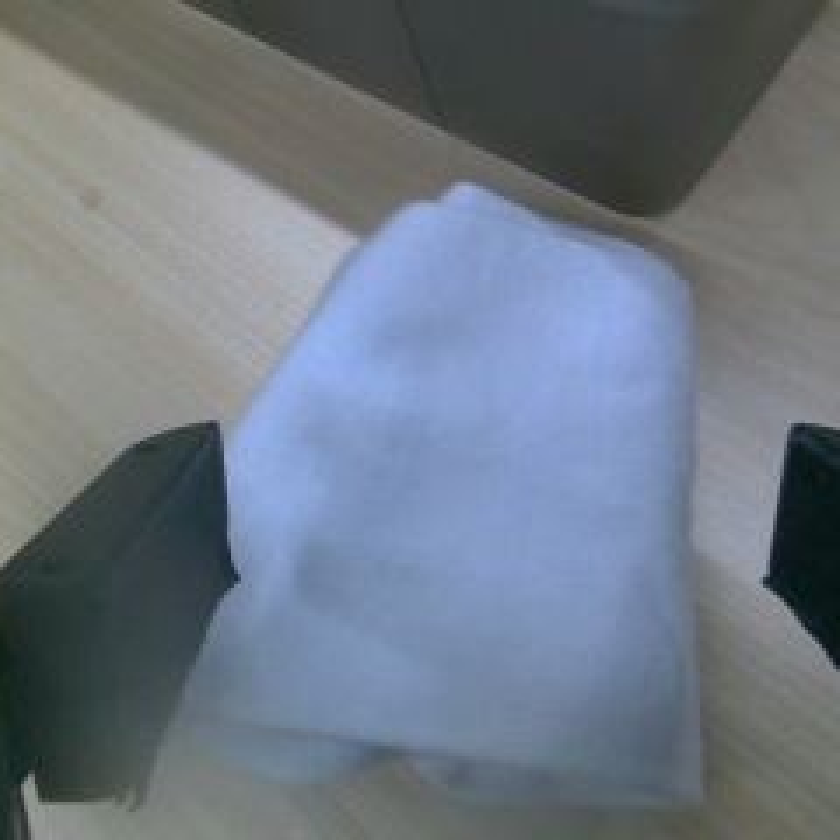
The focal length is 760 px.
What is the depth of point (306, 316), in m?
0.172
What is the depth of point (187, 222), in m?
0.186
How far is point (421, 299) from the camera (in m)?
0.147
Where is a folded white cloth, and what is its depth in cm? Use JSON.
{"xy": [481, 488], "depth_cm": 13.0}
